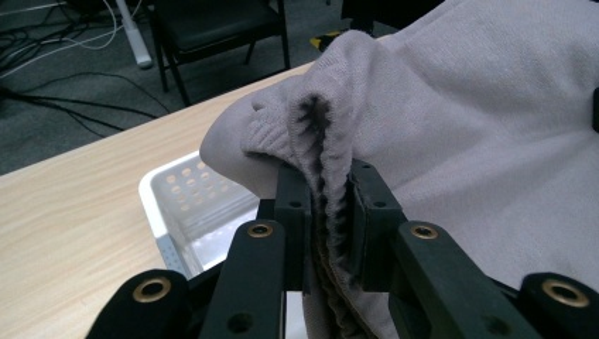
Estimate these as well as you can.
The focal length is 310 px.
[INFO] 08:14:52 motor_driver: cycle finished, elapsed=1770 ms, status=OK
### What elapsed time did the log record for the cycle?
The log recorded an elapsed time of 1770 ms.

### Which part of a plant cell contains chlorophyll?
Chlorophyll is found in the chloroplasts.

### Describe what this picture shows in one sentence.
A black two-fingered gripper pinches a piece of grey fabric above a light wooden table, with a white plastic basket behind it and a dark chair and cables in the background.

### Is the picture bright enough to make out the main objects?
Yes, the lighting is adequate and the main objects are easy to make out.

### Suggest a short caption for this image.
Gripper holding grey fabric over a table

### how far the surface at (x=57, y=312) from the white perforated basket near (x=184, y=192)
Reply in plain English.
Best guess: 15.2 cm.

